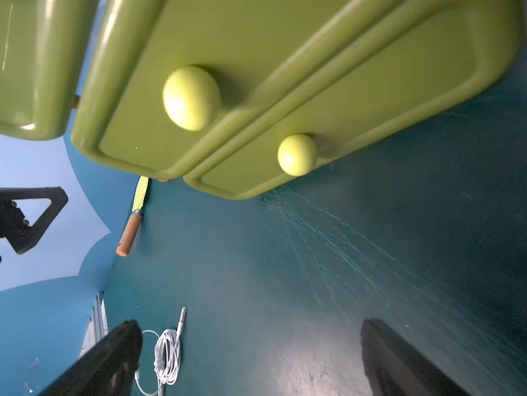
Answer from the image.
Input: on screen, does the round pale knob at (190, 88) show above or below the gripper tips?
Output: above
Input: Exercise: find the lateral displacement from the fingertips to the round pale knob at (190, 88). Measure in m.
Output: left 0.022
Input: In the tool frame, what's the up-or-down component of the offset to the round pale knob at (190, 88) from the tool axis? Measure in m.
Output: up 0.083
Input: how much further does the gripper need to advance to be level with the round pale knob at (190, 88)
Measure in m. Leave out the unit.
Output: 0.043
